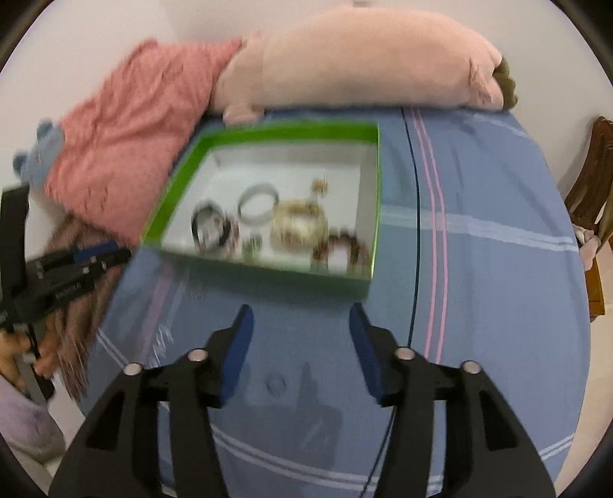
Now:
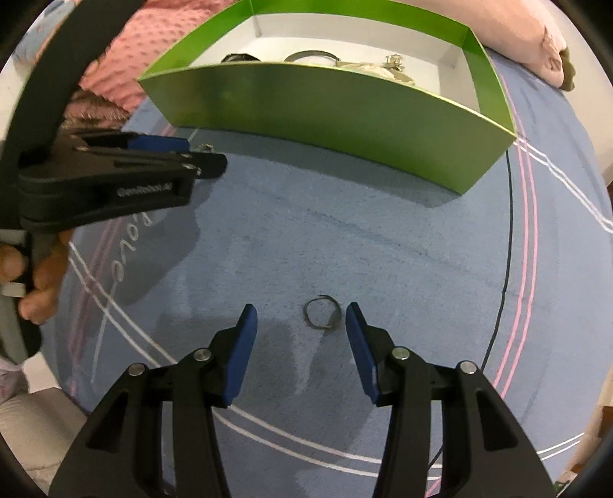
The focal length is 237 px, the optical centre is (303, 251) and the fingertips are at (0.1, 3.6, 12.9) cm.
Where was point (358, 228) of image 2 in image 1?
[296, 332]
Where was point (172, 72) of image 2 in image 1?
[162, 251]
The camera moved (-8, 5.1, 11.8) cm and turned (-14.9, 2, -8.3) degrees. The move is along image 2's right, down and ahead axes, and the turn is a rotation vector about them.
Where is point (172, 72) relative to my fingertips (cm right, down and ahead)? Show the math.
Match in image 1: (162, 251)
Lens distortion: too large to triangulate
Depth ~ 11.3 cm
Right of the camera ~ -9.4 cm
Down from the camera ~ -12.8 cm
From the fingertips = (right, down, depth) - fingertips = (-9.4, -12.8, 11.3) - (0.1, 3.6, 12.9) = (-9.5, -16.4, -1.6) cm
Between the fingers? no
